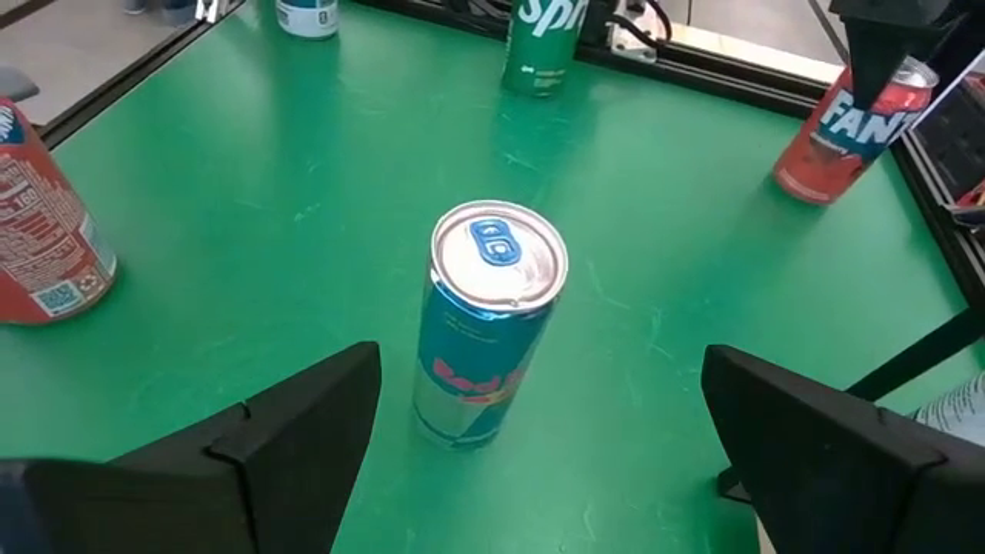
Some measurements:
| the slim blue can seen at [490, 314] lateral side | Left. |
